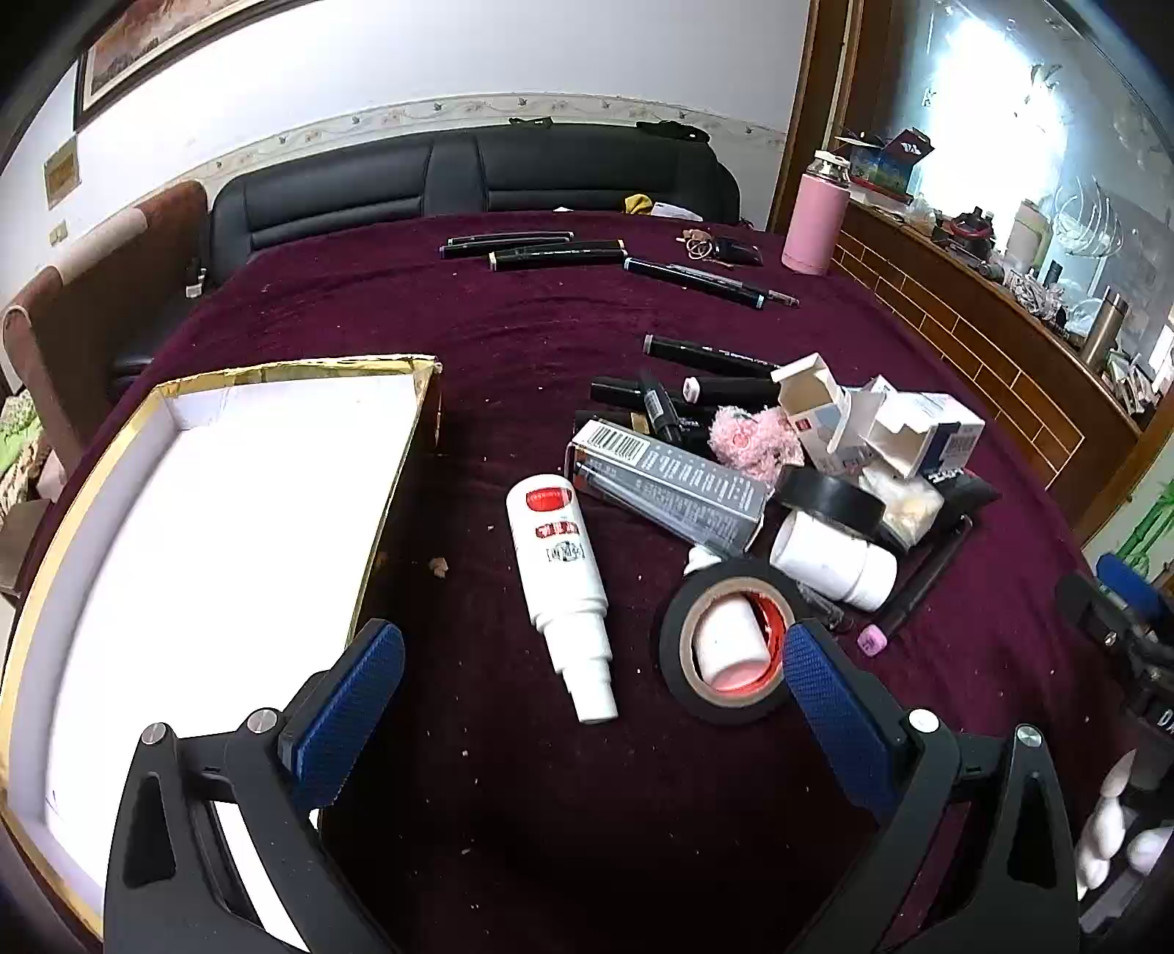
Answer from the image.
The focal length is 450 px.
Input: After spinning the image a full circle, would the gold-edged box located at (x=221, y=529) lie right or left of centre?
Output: left
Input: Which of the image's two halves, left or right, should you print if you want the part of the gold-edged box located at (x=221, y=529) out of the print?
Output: right
